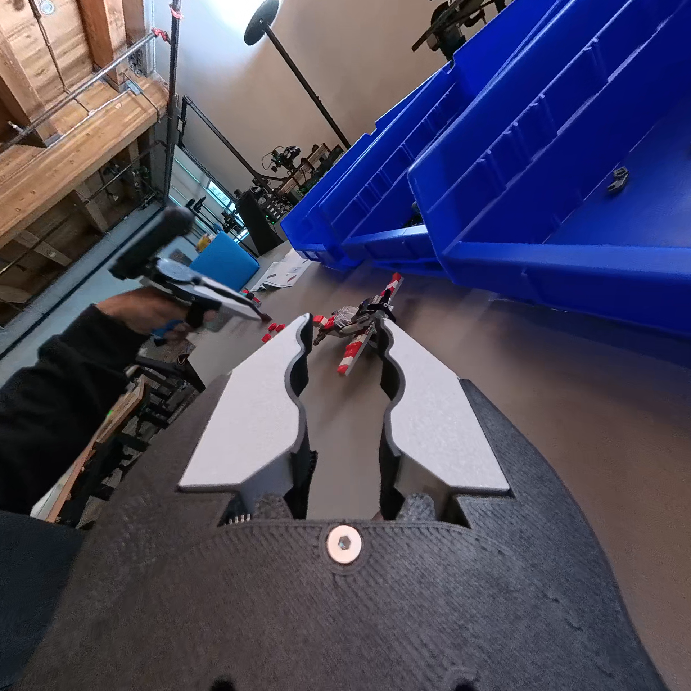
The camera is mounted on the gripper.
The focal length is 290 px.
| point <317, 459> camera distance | 22.7cm |
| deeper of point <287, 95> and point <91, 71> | Point <91, 71> |
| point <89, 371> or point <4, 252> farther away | Point <4, 252> |
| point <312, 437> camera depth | 24.8cm |
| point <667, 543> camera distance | 9.2cm |
